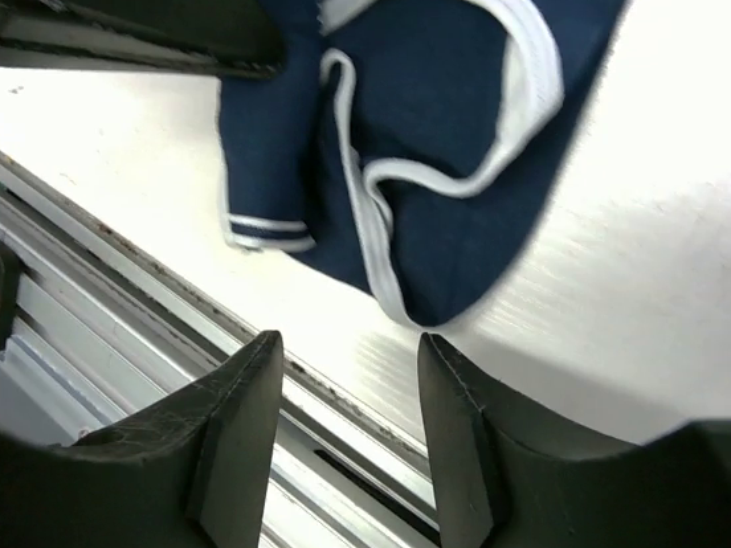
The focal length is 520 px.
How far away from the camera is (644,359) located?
14.9cm

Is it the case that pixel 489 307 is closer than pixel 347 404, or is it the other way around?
pixel 489 307

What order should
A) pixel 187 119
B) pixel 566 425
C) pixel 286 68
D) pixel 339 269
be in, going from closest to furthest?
pixel 566 425, pixel 286 68, pixel 339 269, pixel 187 119

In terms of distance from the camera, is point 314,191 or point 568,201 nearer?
point 568,201

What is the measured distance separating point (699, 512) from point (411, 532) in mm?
185

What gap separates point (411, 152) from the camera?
0.544 feet

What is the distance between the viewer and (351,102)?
0.563 ft

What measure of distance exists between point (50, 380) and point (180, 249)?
0.463 feet

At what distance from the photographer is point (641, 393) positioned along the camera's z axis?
0.151 metres

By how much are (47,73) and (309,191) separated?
0.173 meters

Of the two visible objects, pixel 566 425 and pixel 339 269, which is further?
pixel 339 269

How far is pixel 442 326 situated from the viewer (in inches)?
6.93

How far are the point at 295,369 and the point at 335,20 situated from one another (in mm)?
130

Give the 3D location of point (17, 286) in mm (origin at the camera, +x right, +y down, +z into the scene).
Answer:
(-205, 7, 300)

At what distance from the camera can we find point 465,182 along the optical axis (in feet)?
0.508

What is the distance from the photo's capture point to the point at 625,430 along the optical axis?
0.507 ft

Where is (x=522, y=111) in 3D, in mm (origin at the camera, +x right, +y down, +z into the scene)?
(43, -44, 142)

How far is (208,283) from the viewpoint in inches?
8.82

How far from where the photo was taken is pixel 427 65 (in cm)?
15.8

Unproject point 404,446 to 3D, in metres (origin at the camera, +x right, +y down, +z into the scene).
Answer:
(0.014, 0.063, 0.191)

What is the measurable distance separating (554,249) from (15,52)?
15.7 cm

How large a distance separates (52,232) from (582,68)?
0.281m

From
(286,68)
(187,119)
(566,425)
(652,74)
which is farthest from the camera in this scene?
(187,119)
